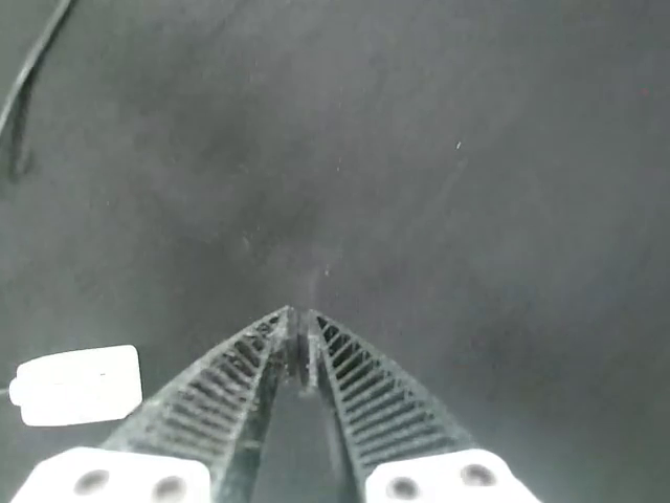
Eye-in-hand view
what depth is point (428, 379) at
About 23.4cm
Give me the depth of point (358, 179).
About 23.3cm
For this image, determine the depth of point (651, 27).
About 22.9cm
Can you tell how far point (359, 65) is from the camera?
About 23.2cm
